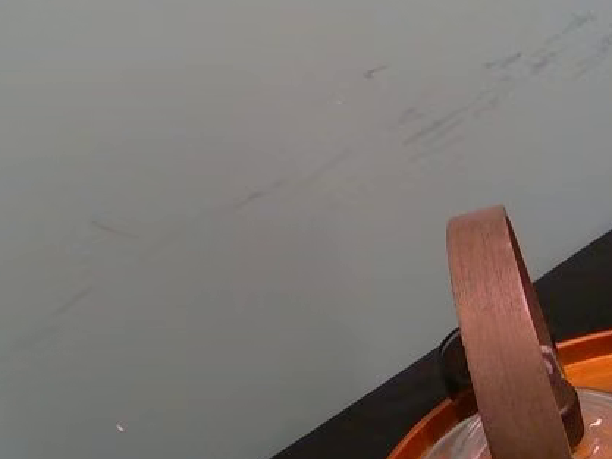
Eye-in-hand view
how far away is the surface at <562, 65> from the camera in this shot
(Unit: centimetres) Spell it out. Forty-seven centimetres
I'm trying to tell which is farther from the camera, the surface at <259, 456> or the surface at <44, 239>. The surface at <259, 456>
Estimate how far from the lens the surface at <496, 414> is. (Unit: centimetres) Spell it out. Fourteen centimetres
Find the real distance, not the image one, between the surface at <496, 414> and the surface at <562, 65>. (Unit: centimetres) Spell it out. Forty-one centimetres
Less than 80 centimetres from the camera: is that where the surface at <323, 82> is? Yes
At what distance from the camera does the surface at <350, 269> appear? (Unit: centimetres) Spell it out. Forty-five centimetres
